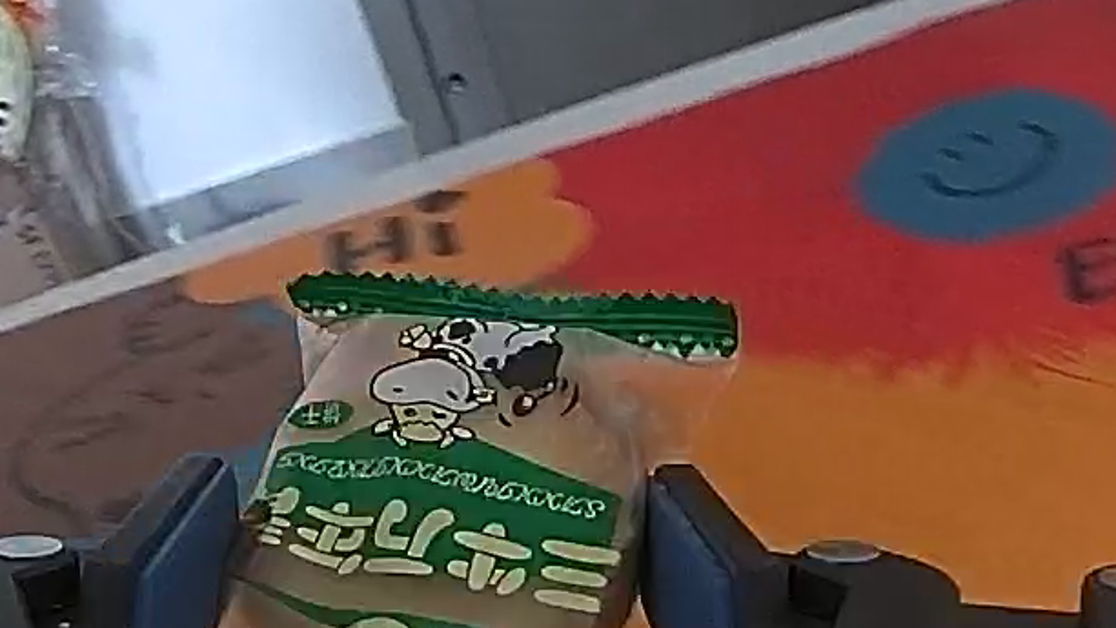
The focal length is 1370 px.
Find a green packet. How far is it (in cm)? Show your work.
Pixel: (439, 554)
Endpoints: (262, 477), (633, 574)
Apparent span = √((633 − 262)² + (574 − 477)²) = 383 px
True span ≈ 3.9 cm
Depth = focal length × true span ÷ apparent span = 1370 × 3.9 ÷ 383 = 14.0 cm
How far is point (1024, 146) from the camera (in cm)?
43.6
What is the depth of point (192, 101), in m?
2.034
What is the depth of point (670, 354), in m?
0.148
